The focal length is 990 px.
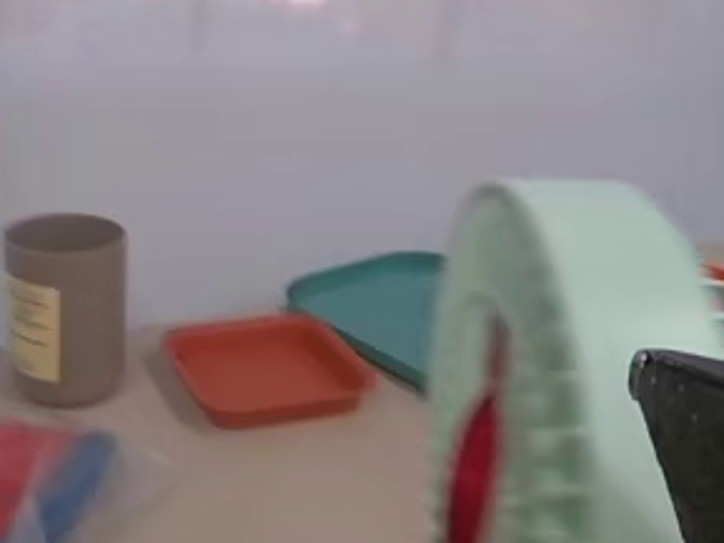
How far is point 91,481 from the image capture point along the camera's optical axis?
1.508ft

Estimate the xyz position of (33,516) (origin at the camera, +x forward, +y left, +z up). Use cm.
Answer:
(40.6, 14.1, -10.6)

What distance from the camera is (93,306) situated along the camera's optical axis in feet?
1.797

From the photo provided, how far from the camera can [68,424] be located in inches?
21.43

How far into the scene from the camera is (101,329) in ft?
1.828

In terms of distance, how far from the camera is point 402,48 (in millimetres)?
897

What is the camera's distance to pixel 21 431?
0.481m

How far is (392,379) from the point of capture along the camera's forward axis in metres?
0.652

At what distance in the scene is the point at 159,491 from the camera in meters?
0.496

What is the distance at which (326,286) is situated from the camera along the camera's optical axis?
0.768 m
